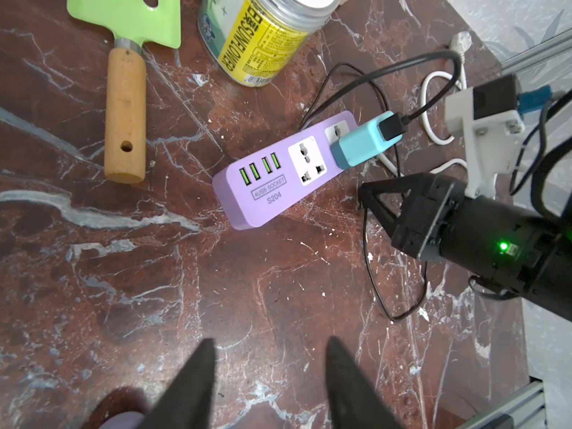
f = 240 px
Answer false or true: in the wrist camera view, the gripper is to the left of the teal charger plug.
Options: true | false
Answer:
true
Should someone push the teal charger plug leftward, as the camera sees it, to bring it within the gripper's reach?
Options: no | yes
Answer:
yes
